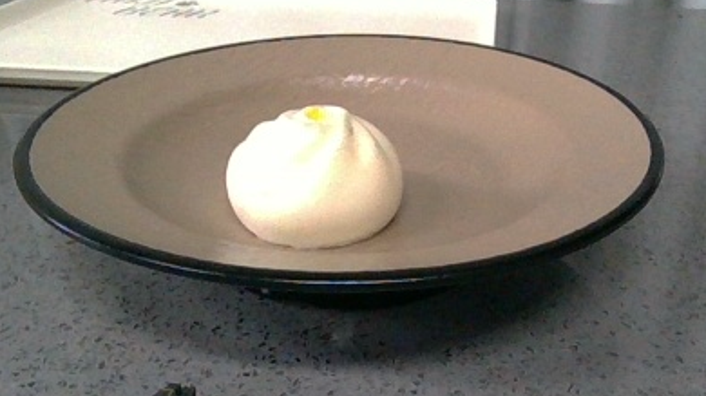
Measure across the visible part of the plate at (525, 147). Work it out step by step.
Physical size ≈ 20.1 cm
Edges: (15, 169), (661, 169)
Size in pixels = 661 - 15 = 646 px
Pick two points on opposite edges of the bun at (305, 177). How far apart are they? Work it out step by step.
Physical size ≈ 5.7 cm
Edges: (225, 177), (400, 177)
Size in pixels = 400 - 225 = 175 px
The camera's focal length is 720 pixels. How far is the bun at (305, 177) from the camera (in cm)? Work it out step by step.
Distance = focal length × physical size / size in pixels = 720 × 5.7 / 175 = 23.5 cm
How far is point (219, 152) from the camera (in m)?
0.29
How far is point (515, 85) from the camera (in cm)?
31.7
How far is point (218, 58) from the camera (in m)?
0.32
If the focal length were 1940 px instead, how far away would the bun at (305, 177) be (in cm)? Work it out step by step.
Distance = focal length × physical size / size in pixels = 1940 × 5.7 / 175 = 63.2 cm
